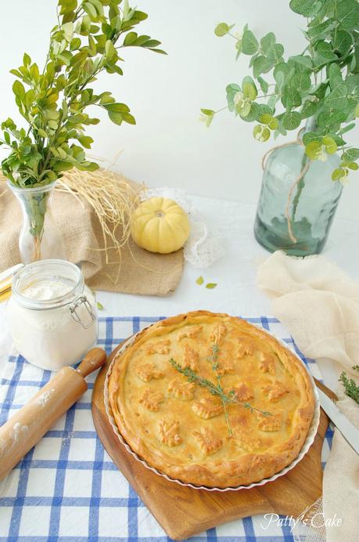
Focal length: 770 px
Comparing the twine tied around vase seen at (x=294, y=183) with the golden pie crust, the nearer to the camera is the golden pie crust.
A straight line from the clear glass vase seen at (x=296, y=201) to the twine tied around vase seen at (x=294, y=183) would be 6.7 cm long.
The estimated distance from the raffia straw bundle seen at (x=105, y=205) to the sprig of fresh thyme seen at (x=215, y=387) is 45.4 cm.
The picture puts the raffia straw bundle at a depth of 137.5 cm.
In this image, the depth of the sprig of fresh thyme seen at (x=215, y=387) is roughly 106.5 cm.
